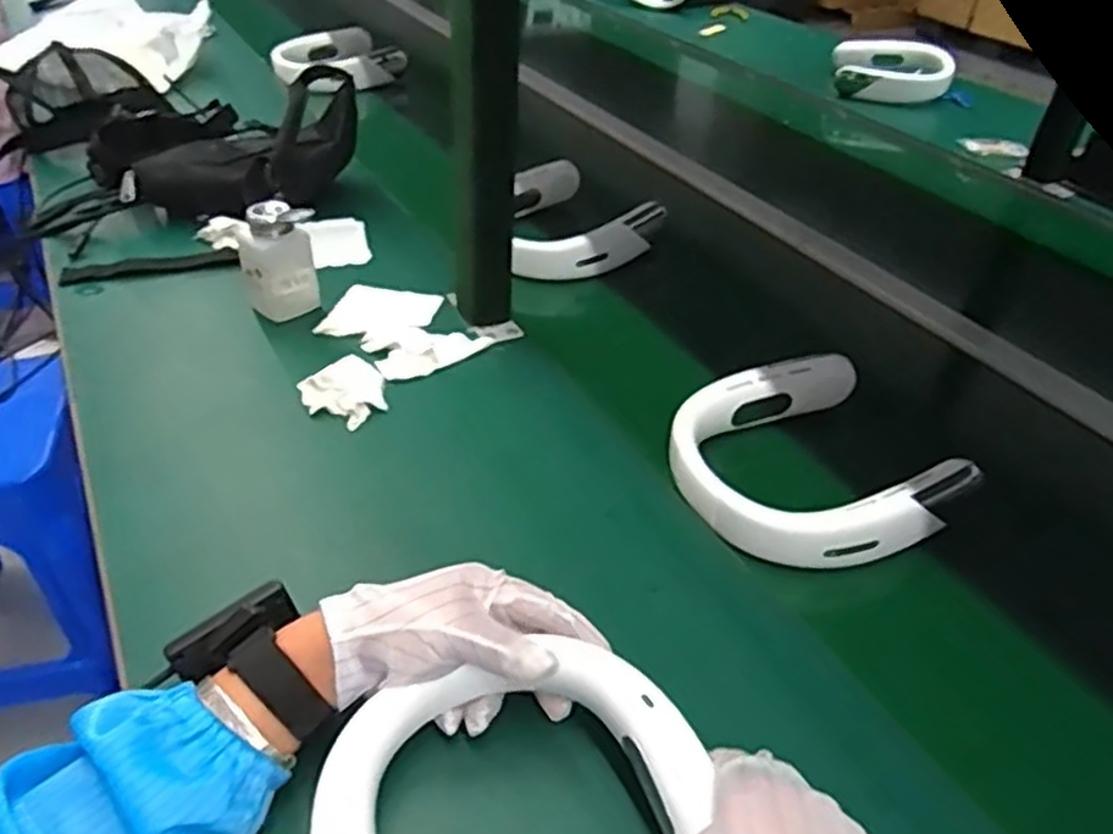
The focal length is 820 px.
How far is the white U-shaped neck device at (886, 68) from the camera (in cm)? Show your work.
Edges: (833, 69), (956, 69)
Real size: about 22.4 cm
Apparent size = 956 - 833 = 123 px
Depth = focal length * real size / apparent size = 820 * 22.4 / 123 = 149.3 cm
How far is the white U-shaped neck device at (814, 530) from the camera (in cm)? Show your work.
Edges: (668, 467), (978, 467)
Real size: about 23.8 cm
Apparent size = 978 - 668 = 310 px
Depth = focal length * real size / apparent size = 820 * 23.8 / 310 = 63.0 cm
